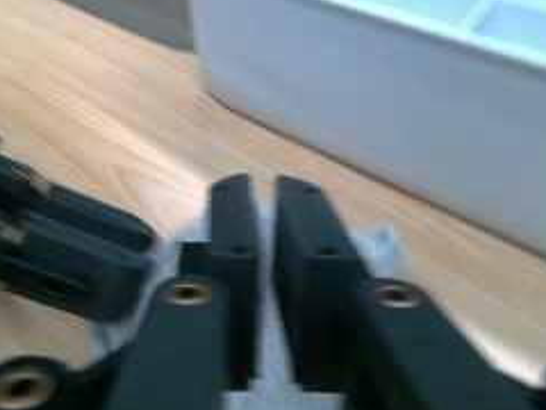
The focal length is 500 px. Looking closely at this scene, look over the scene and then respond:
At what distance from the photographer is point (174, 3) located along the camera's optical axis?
31.6cm

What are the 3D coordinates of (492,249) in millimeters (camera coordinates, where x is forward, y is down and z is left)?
(200, 17, -84)

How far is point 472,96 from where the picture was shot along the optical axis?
6.58 inches

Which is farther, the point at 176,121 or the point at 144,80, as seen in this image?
the point at 144,80

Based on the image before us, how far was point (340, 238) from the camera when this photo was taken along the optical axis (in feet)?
0.27

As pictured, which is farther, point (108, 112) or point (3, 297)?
point (108, 112)

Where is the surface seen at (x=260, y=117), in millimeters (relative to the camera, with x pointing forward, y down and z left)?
(238, -42, 7)

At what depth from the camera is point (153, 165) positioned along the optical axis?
225 millimetres

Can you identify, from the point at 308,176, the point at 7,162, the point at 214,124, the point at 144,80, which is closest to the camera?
the point at 7,162

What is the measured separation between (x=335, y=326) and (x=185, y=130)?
17.9cm

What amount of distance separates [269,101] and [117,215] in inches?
3.93

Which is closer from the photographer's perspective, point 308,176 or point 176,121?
point 308,176

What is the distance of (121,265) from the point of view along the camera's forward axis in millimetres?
136

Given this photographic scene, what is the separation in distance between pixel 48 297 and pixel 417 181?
0.476 feet

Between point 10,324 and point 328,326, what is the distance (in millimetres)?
141

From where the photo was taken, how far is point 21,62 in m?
0.28

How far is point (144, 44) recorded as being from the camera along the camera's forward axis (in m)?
0.29

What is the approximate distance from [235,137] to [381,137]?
0.232 ft

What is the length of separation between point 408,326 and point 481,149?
13.0 centimetres

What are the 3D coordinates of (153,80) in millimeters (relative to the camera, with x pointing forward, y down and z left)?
(266, -68, 66)

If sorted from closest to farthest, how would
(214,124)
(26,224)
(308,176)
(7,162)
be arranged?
(26,224) → (7,162) → (308,176) → (214,124)

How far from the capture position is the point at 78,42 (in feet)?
0.95

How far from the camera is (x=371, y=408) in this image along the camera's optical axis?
0.07 meters
